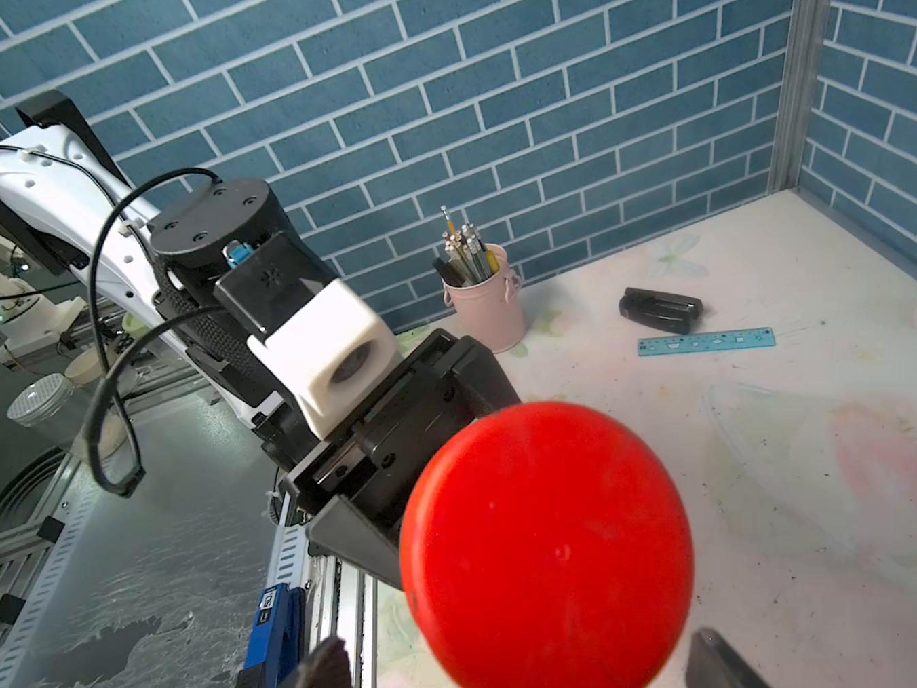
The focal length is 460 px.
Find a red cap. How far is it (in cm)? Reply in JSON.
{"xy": [547, 549], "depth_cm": 9.6}
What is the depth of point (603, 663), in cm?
9.3
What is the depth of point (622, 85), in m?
0.632
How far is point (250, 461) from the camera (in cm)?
65.9
